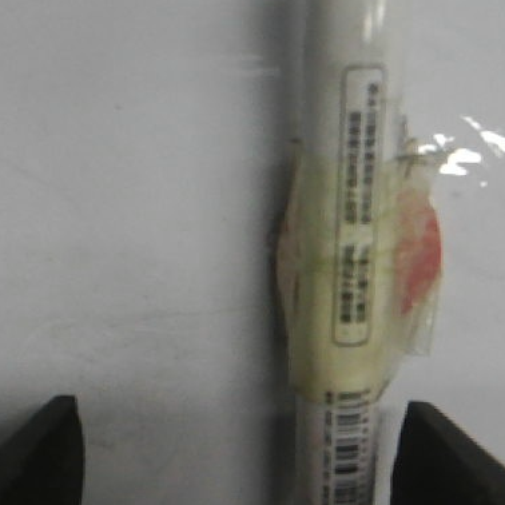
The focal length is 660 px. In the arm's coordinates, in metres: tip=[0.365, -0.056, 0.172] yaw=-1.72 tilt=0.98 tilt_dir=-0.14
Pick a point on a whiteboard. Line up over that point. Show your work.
Whiteboard: pixel (15, 164)
Where the gripper would land: (238, 488)
Gap right in the image: about -0.042 m
Gap up in the image: about 0.043 m
Image right, in the arm's axes = (cos(yaw), sin(yaw)) = (cos(-1.72), sin(-1.72)) = (-0.149, -0.989)
Image up, in the arm's axes = (-sin(yaw), cos(yaw)) = (0.989, -0.149)
Move = gap right * image right + gap up * image up = -0.042 * (-0.149, -0.989) + 0.043 * (0.989, -0.149) = (0.049, 0.035) m
New position = tip + move = (0.365, -0.056) + (0.049, 0.035) = (0.414, -0.021) m
Distance to move = sqrt(0.049^2 + 0.035^2) = 0.060 m
Already lined up (within 0.02 m)? 0.060 >= 0.02, so no
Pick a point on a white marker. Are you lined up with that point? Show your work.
White marker: pixel (349, 230)
Where the gripper would land: (238, 488)
Gap right in the image: about 0.016 m
Gap up in the image: about 0.021 m
Image right, in the arm's axes = (cos(yaw), sin(yaw)) = (cos(-1.72), sin(-1.72)) = (-0.149, -0.989)
Image up, in the arm's axes = (-sin(yaw), cos(yaw)) = (0.989, -0.149)
Move = gap right * image right + gap up * image up = 0.016 * (-0.149, -0.989) + 0.021 * (0.989, -0.149) = (0.018, -0.019) m
New position = tip + move = (0.365, -0.056) + (0.018, -0.019) = (0.383, -0.075) m
Distance to move = sqrt(0.018^2 + (-0.019)^2) = 0.026 m
Lined up (within 0.02 m)? 0.026 >= 0.02, so no
